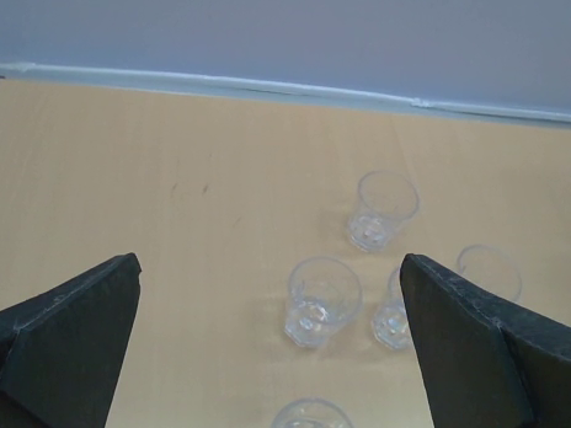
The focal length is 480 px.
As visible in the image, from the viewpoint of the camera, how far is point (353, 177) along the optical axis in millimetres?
584

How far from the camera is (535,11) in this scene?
0.61 m

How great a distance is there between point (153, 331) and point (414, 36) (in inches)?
19.11

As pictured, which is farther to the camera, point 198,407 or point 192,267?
point 192,267

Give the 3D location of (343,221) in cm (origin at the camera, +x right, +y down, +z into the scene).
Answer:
(6.5, 0.9, 53.9)

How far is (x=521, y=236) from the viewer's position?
573 mm

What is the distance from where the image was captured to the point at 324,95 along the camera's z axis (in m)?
0.68

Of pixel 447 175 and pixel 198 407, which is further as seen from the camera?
pixel 447 175

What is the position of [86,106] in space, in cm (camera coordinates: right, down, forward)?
(-23.9, -13.0, 57.8)

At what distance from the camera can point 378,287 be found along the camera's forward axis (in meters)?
0.49

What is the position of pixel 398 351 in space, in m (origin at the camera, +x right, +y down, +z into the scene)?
(0.106, 0.130, 0.454)

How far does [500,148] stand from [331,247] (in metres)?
0.32

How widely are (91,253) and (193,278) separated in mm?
100

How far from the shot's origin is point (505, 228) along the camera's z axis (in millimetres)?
577

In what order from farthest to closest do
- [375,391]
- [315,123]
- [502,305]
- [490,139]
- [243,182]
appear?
[490,139] > [315,123] > [243,182] > [375,391] > [502,305]

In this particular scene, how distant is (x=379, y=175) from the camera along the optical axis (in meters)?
0.52

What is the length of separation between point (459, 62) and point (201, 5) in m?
0.36

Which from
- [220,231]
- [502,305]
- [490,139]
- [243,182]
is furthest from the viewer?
[490,139]

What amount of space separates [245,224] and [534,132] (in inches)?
18.74

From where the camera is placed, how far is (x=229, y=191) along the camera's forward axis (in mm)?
536

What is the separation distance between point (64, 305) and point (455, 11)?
0.63m

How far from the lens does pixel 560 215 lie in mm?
608
